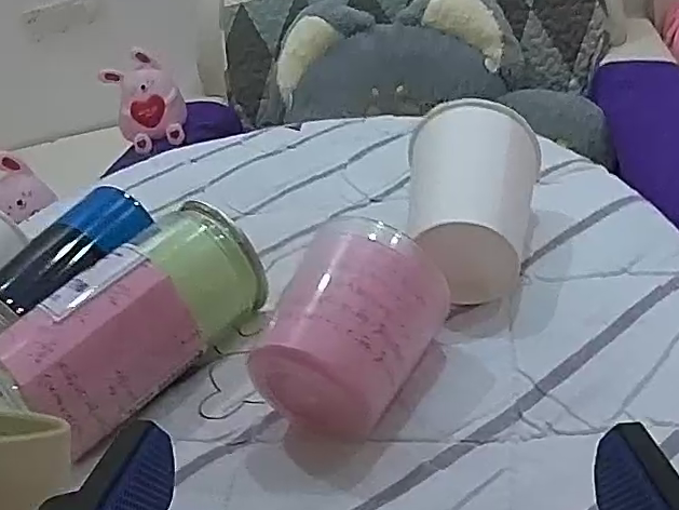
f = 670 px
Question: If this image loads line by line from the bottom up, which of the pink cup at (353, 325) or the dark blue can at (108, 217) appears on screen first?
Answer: The pink cup

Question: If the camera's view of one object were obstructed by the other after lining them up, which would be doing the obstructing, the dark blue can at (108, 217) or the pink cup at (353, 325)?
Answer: The pink cup

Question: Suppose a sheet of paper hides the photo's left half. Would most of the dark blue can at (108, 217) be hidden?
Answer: Yes

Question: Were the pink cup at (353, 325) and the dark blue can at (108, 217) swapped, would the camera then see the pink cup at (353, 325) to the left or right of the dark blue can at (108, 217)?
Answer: Left

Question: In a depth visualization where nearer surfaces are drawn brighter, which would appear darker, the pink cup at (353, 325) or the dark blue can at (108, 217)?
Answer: The dark blue can

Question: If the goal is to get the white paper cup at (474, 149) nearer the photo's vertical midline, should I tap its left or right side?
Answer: Right

